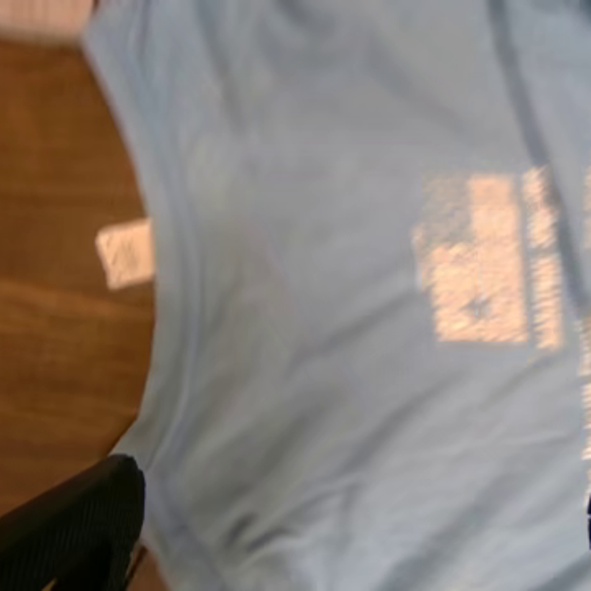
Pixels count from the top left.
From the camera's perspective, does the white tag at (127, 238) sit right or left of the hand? Left.
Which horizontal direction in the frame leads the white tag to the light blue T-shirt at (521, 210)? Right.
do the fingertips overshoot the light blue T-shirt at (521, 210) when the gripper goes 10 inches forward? Yep.
